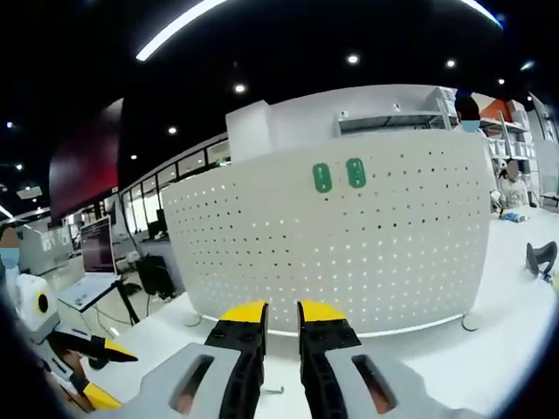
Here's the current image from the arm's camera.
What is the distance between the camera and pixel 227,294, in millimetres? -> About 384 mm
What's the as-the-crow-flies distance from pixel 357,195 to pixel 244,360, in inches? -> About 10.1 in
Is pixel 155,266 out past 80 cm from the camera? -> Yes
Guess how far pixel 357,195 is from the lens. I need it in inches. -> About 10.2 in
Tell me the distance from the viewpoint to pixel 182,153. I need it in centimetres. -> About 397.8 cm
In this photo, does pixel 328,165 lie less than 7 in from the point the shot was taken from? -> No
